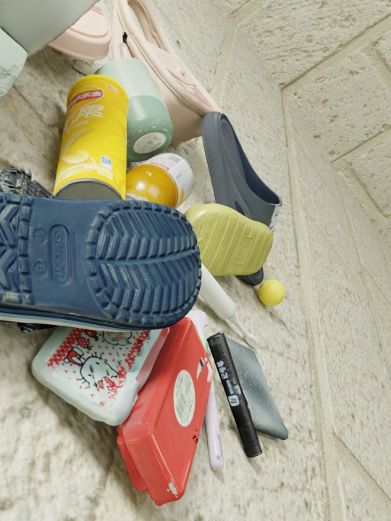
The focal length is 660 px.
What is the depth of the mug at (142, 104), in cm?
83.9
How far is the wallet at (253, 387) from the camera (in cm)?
77.7
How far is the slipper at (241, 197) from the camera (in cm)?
96.8
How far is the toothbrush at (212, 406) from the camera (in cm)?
68.0
